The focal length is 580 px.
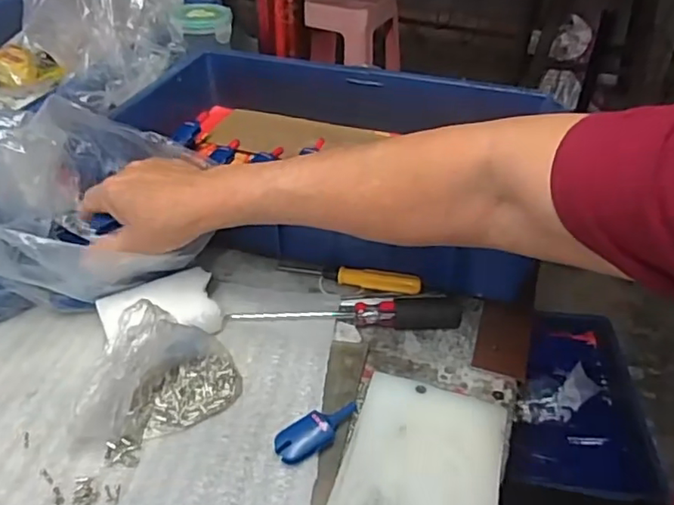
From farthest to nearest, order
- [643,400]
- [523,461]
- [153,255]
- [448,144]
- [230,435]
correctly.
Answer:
[643,400], [523,461], [153,255], [230,435], [448,144]

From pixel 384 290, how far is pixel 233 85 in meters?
0.386

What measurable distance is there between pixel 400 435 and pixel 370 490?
4.6 cm

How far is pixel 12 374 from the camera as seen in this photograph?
16.29 inches

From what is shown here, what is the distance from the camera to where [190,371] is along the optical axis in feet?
1.308

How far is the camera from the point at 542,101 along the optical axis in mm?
628

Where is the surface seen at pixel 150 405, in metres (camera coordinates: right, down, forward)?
(-0.123, 0.101, 0.384)

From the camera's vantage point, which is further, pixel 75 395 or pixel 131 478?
pixel 75 395

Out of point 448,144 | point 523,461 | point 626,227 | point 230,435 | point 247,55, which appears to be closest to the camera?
point 626,227

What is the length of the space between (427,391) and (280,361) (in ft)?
0.346

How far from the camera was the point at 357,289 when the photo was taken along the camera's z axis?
1.609ft

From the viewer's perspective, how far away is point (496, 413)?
0.386m

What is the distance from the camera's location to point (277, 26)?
71.0 cm

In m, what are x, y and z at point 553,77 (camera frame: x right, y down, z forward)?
(0.897, -0.725, 2.414)

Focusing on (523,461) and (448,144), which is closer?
(448,144)

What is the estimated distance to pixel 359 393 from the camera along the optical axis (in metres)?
0.408

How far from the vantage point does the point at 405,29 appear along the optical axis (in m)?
2.553

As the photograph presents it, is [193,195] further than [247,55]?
No

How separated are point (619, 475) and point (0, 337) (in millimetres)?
1028

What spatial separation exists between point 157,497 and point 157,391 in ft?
0.236

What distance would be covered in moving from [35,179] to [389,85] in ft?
1.297

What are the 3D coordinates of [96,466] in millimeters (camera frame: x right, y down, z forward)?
(-147, 131, 356)

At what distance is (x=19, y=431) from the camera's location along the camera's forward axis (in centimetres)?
37.7
